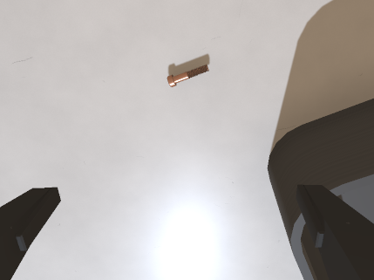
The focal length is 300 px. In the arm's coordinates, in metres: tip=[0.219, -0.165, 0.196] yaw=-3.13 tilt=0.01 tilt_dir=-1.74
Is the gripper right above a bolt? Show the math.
Bolt: pixel (185, 75)
Spot straight below the gripper: (194, 85)
Error right in the image ≈ -0.006 m
Error up in the image ≈ 0.010 m
Image right, in the arm's axes = (cos(yaw), sin(yaw)) = (cos(-3.13), sin(-3.13)) = (-1.000, -0.012)
Image up, in the arm's axes = (-sin(yaw), cos(yaw)) = (0.012, -1.000)
Move = error right × image right + error up × image up = -0.006 × (-1.000, -0.012) + 0.010 × (0.012, -1.000) = (0.006, -0.010) m
Target = tip + move = (0.219, -0.165) + (0.006, -0.010) = (0.225, -0.175) m
Length of the move = √(0.006² + (-0.010)²) = 0.012 m
Lined up (within 0.02 m)? 0.012 < 0.02, so yes
